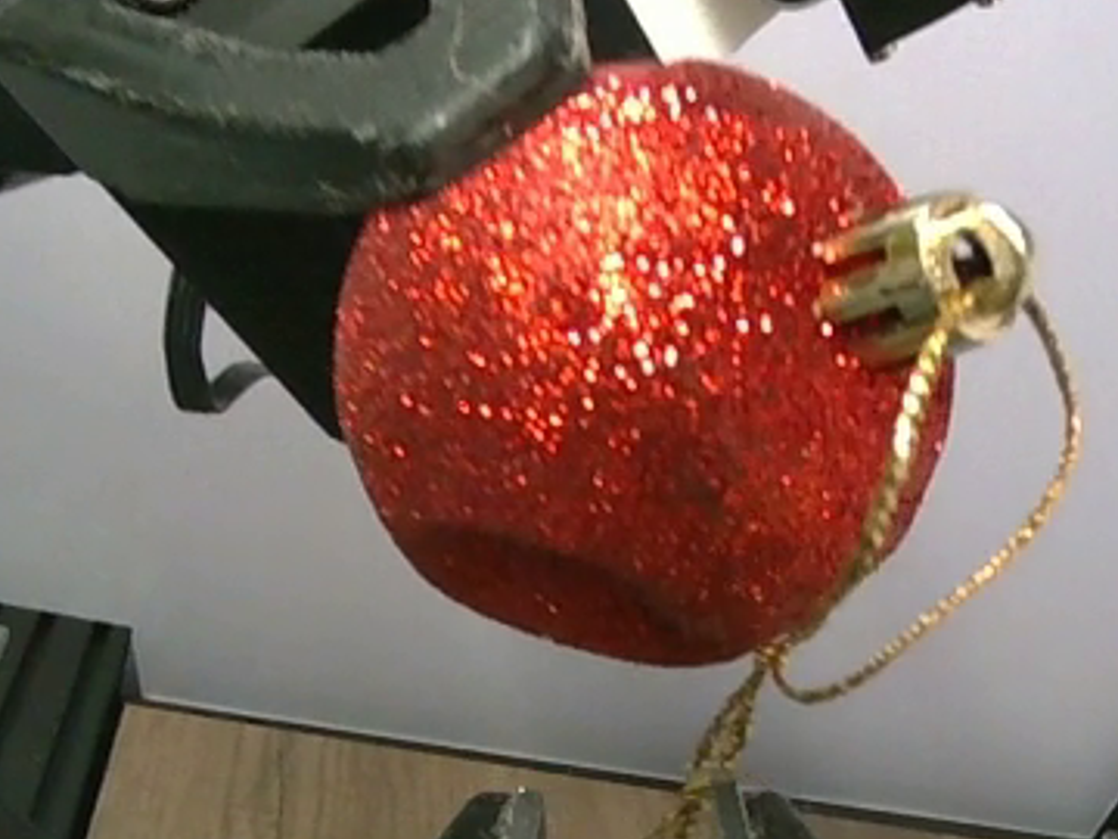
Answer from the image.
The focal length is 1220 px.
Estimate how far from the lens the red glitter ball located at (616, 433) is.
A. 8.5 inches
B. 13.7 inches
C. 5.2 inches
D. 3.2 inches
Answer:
D
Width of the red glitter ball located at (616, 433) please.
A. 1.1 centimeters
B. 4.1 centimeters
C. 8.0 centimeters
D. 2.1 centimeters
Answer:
B
